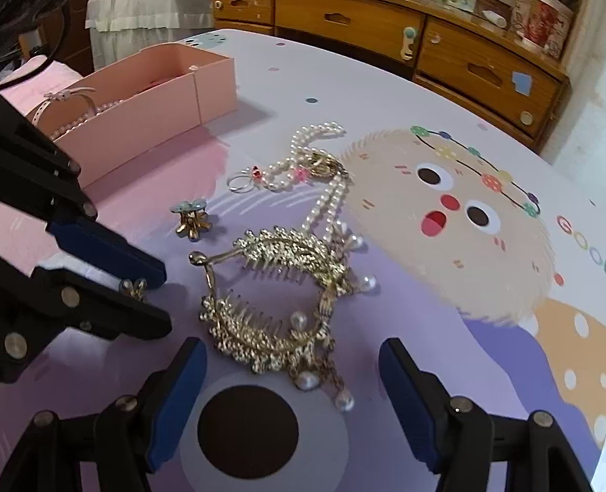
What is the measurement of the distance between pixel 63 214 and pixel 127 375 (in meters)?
0.075

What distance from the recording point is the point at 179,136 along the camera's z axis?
21.7 centimetres

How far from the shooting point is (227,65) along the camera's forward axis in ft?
0.672

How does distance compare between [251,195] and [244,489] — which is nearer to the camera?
[244,489]

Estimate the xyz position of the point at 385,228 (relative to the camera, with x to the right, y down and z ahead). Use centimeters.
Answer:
(4.7, -1.0, 17.1)

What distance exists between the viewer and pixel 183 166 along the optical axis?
0.195 meters

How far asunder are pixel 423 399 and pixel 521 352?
0.099m

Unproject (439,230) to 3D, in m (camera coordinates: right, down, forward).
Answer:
(0.082, -0.010, 0.173)

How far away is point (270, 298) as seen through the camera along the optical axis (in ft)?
0.460

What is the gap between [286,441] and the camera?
10.3cm

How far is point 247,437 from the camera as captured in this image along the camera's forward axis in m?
0.102

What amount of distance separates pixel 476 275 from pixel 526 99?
0.613 meters

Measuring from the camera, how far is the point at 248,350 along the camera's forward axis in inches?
4.77

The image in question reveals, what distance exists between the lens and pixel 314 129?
22.4 cm

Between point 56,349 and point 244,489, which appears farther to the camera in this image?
point 56,349

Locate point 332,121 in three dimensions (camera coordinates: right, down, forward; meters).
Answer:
(0.024, -0.102, 0.237)

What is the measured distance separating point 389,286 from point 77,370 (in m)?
0.160

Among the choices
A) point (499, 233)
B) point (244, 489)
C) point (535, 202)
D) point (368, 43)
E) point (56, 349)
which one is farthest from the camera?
point (368, 43)

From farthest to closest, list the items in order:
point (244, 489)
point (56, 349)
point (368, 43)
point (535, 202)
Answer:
point (368, 43) > point (535, 202) > point (56, 349) > point (244, 489)

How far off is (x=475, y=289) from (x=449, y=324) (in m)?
0.030

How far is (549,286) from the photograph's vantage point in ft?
0.503

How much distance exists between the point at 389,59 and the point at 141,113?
71.2cm

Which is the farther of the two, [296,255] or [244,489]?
[296,255]
